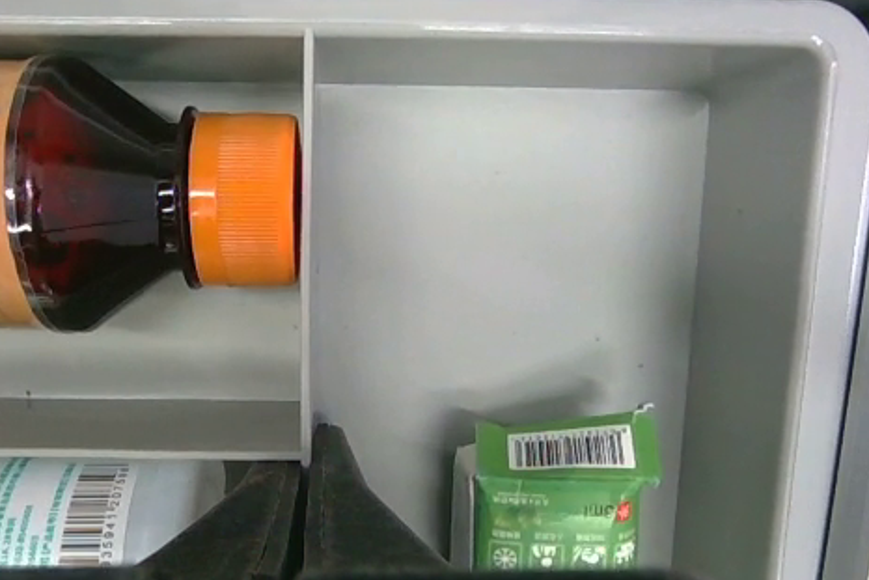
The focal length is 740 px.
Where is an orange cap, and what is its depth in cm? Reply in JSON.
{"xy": [239, 153], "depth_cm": 10.9}
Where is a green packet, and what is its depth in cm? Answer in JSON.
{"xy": [547, 495], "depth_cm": 13.3}
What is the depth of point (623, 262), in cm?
14.7
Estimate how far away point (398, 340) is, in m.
0.15
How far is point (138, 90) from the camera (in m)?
0.14
